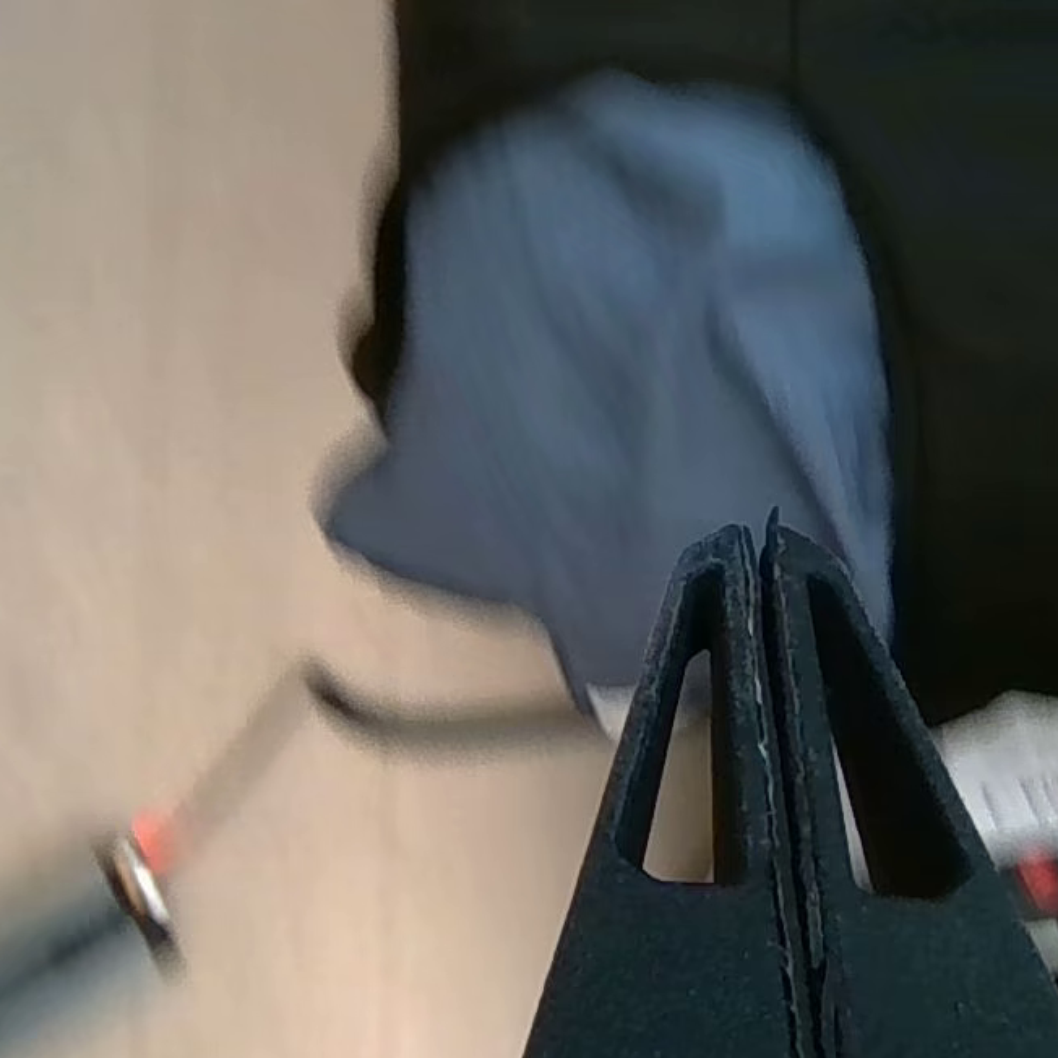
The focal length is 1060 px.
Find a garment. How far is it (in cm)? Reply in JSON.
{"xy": [641, 403], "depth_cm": 36.7}
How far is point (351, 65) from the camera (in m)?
0.956
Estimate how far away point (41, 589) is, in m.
0.866
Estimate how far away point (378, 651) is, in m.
0.896
